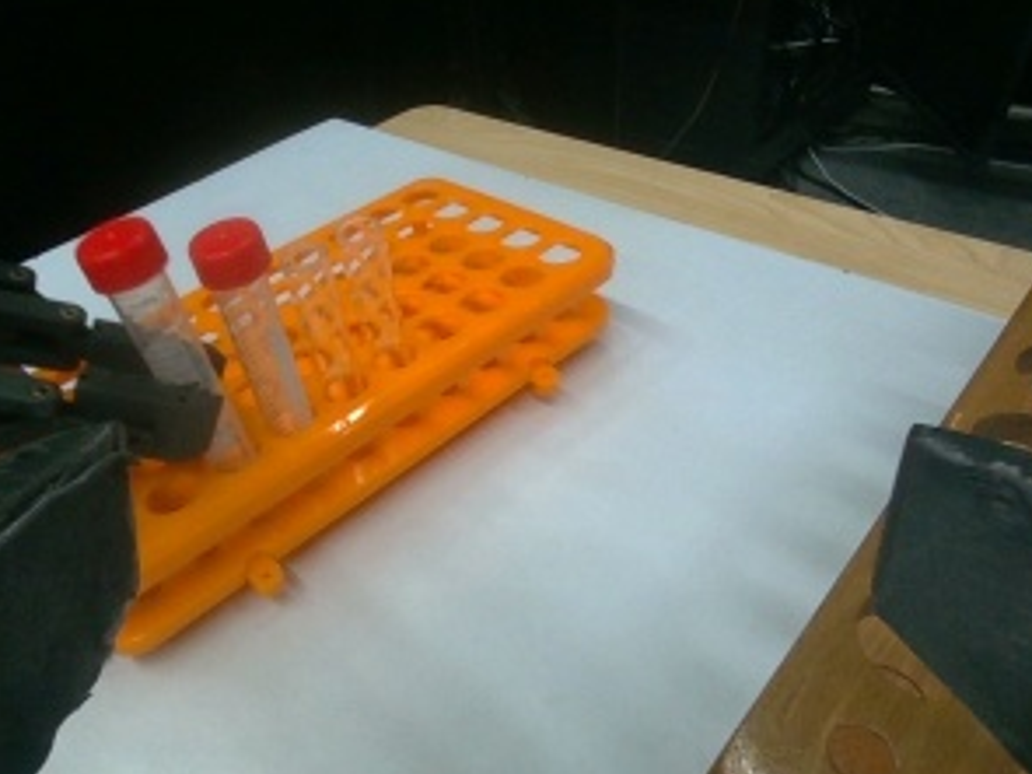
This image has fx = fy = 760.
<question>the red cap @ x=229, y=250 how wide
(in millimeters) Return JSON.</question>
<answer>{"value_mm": 19}</answer>
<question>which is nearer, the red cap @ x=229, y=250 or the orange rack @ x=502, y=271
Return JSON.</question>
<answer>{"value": "red cap"}</answer>
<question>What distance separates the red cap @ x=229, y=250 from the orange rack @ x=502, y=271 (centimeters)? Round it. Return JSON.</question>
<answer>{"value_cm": 14}</answer>
